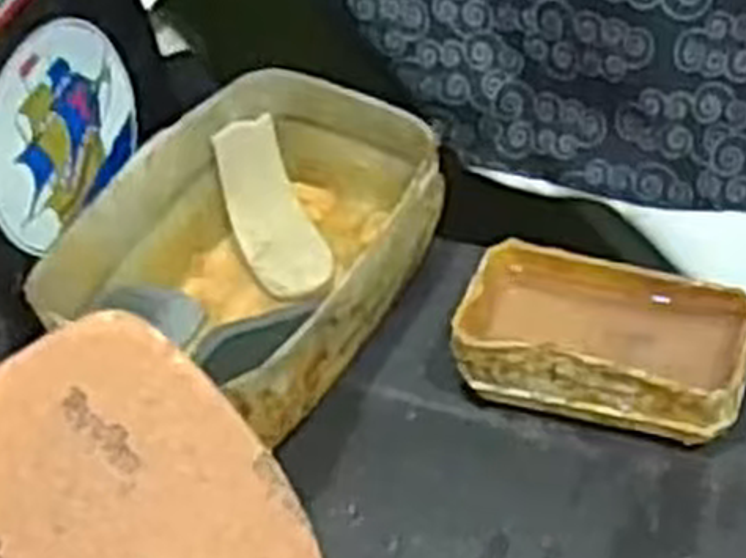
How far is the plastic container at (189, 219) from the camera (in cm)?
58.2
